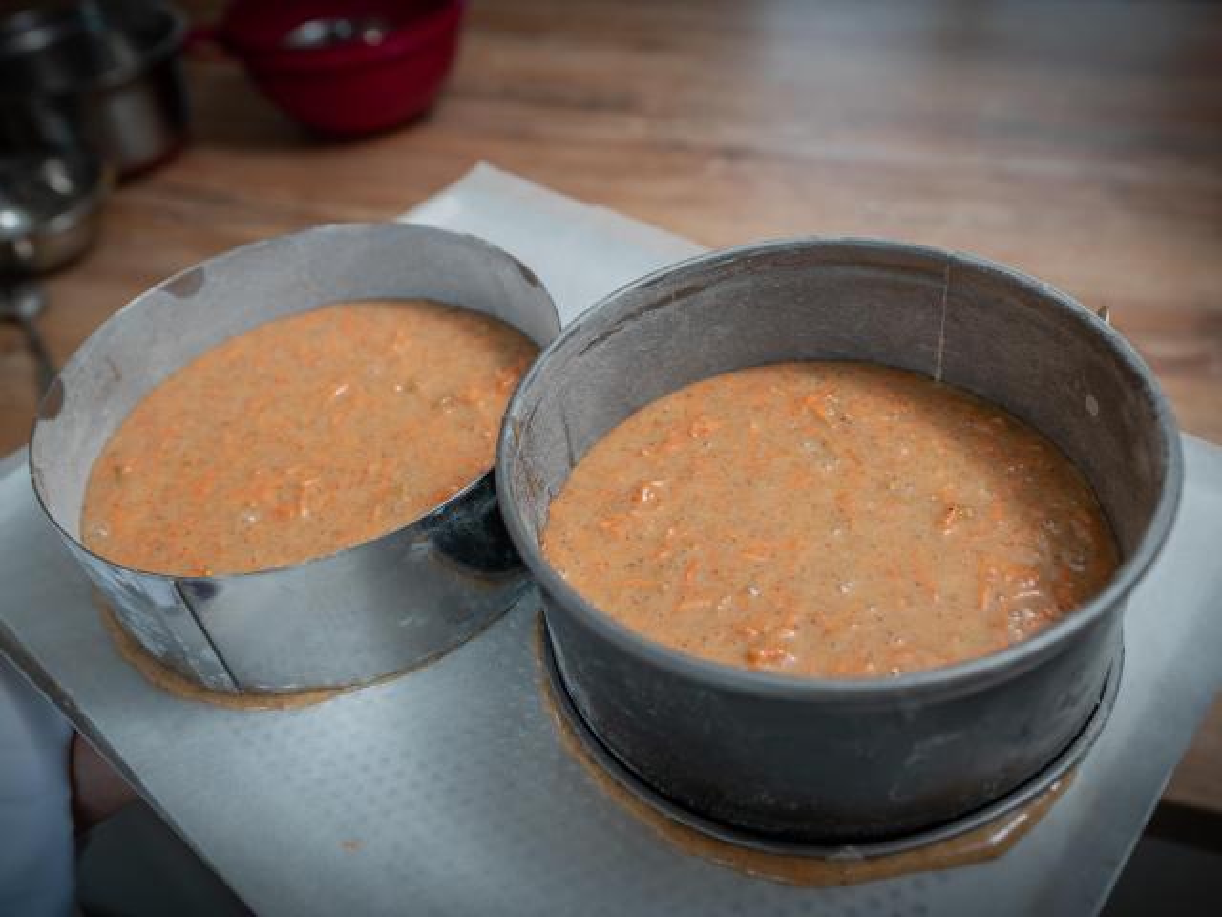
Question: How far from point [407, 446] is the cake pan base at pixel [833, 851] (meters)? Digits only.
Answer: 0.248

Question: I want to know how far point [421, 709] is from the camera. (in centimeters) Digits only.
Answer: 65.7

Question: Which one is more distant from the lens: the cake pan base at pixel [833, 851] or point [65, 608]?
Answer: point [65, 608]

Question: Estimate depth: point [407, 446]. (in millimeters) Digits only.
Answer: 729

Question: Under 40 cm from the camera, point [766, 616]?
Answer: no

